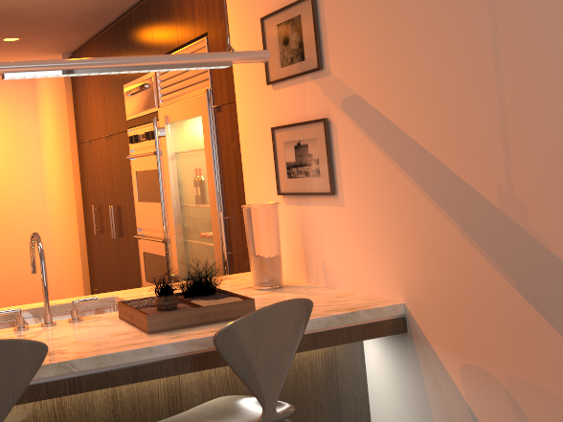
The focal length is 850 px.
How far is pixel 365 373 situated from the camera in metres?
3.27

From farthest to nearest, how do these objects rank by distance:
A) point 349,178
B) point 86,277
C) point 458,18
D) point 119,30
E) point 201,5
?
1. point 86,277
2. point 119,30
3. point 201,5
4. point 349,178
5. point 458,18

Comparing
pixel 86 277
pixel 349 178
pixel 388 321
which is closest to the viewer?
pixel 388 321

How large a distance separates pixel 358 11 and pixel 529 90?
0.89 m

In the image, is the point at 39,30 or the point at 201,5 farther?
the point at 39,30

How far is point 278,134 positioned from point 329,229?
1.75 ft

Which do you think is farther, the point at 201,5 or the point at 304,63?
the point at 201,5

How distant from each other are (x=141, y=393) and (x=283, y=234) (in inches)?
44.6

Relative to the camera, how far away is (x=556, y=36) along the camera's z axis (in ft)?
7.21

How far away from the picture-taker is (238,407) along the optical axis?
9.03 feet

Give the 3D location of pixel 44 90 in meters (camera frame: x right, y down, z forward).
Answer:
(-2.44, -1.24, 8.52)

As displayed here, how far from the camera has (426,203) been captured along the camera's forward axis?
2.79 meters

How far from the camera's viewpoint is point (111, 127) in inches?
254

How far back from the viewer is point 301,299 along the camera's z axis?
2.49 metres

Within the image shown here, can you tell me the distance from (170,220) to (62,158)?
123 inches

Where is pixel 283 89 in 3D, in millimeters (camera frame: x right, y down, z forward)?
(10, -519, 3613)

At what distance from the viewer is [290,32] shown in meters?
3.46

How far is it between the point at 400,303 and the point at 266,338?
73cm

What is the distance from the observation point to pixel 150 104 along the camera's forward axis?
542 centimetres

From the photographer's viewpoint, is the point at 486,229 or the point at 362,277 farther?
the point at 362,277

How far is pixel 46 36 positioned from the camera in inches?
259

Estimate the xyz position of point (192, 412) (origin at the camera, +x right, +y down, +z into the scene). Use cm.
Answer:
(-28, 64, 273)

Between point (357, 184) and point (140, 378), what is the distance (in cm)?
110
